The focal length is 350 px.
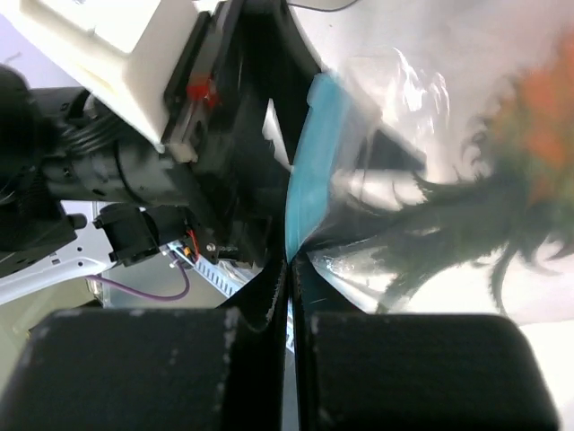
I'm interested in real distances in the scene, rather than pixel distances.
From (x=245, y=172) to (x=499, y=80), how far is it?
0.778ft

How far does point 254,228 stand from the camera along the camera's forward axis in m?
0.180

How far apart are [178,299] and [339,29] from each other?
0.569m

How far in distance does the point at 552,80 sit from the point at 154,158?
0.944ft

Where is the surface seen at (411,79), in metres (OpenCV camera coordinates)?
(0.109, -0.119, 0.316)

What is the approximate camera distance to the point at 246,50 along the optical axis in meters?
0.150

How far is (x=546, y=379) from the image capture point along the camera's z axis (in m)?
0.314

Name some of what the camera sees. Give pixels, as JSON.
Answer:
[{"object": "light blue zipper", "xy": [314, 153]}]

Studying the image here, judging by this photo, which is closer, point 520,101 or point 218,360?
point 218,360

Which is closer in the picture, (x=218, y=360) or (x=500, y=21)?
(x=218, y=360)

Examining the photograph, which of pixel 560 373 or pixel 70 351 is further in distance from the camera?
pixel 560 373

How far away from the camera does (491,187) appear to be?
27.6cm

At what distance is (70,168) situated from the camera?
16.4 cm

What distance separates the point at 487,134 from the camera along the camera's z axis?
0.291 meters

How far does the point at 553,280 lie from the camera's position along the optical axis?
29.0 centimetres

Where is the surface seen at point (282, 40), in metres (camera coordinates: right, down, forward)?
(-0.004, -0.073, 0.150)

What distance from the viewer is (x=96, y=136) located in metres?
0.152

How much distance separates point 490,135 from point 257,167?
8.72 inches
